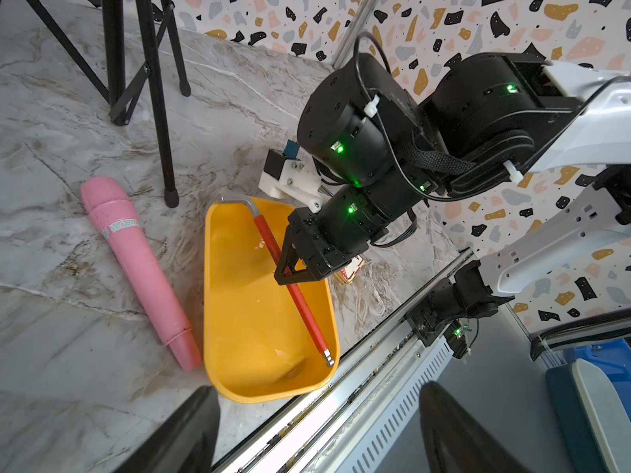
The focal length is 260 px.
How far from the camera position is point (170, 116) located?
1.500ft

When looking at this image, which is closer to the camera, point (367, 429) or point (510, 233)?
point (367, 429)

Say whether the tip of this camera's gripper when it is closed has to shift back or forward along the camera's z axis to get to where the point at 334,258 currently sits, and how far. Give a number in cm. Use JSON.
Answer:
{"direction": "forward", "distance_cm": 15.9}

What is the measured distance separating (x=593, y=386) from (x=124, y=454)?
0.914 metres

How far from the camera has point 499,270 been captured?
1.423 ft

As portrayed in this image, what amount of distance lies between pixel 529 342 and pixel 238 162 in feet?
2.870

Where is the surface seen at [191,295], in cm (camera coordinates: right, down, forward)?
(-15.8, 7.1, 33.8)

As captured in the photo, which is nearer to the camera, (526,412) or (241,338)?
(241,338)

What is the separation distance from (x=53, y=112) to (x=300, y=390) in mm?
464

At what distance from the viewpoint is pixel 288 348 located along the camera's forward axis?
368 millimetres

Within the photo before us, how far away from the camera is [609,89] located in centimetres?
18.1

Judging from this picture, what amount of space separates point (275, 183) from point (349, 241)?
10.7 cm

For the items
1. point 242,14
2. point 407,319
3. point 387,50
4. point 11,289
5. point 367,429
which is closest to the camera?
point 11,289

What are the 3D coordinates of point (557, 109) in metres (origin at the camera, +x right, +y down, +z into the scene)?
(0.154, -0.075, 0.167)

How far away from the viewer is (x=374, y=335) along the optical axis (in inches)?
18.10

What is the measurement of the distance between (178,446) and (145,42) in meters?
0.324

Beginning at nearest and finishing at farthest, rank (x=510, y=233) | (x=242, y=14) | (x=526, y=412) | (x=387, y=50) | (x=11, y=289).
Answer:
(x=11, y=289) → (x=526, y=412) → (x=242, y=14) → (x=510, y=233) → (x=387, y=50)

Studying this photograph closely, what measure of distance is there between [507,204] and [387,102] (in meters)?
0.739

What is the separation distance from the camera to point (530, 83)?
18.9 cm

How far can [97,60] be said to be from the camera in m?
0.436

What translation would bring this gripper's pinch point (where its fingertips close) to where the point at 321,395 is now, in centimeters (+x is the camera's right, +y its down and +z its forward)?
(0.7, 15.6, 27.1)

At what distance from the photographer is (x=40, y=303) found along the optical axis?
0.265 m

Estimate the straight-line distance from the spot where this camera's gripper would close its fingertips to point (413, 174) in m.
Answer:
0.169

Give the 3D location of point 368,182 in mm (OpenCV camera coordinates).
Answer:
(42, -39, 209)

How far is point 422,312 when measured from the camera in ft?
1.747

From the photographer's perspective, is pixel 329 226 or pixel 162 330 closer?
pixel 329 226

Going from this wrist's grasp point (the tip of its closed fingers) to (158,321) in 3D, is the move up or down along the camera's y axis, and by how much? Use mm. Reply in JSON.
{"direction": "down", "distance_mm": 32}
